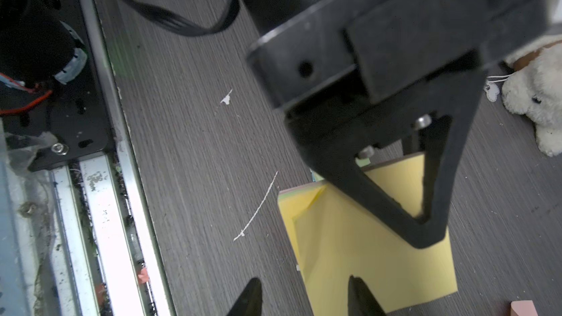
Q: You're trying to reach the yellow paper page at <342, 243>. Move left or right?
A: right
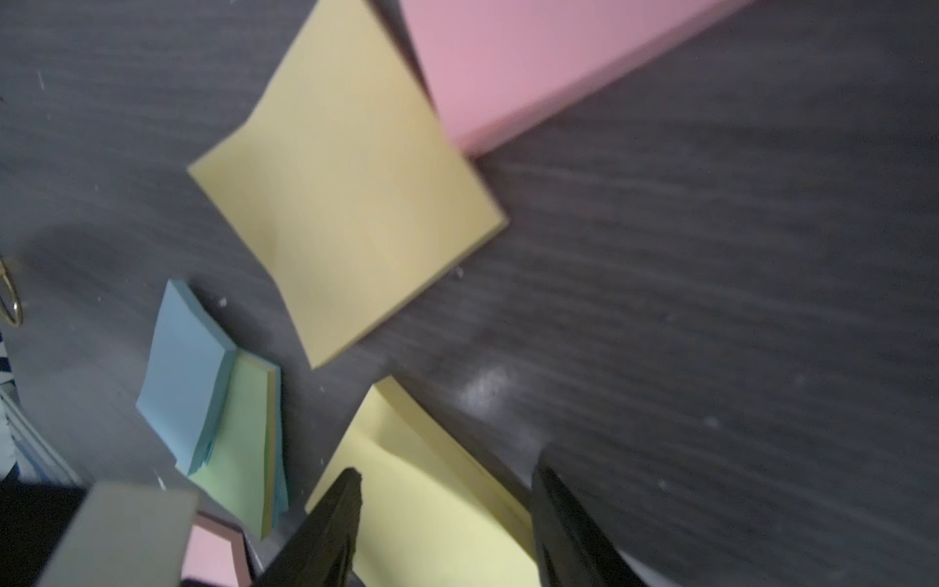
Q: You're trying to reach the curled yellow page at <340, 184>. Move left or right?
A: left
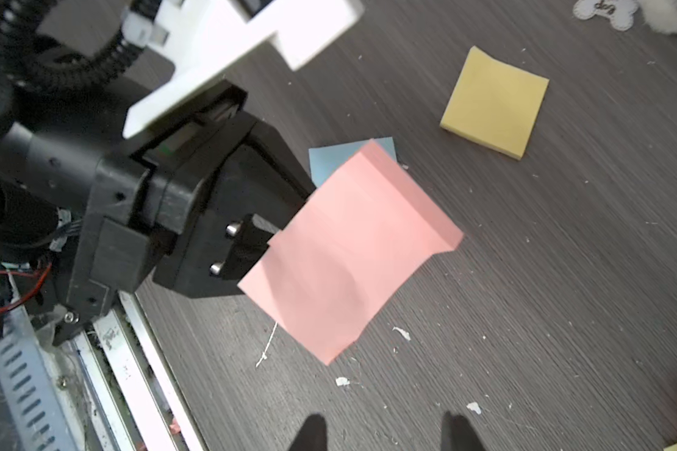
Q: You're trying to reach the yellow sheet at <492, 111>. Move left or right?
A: right
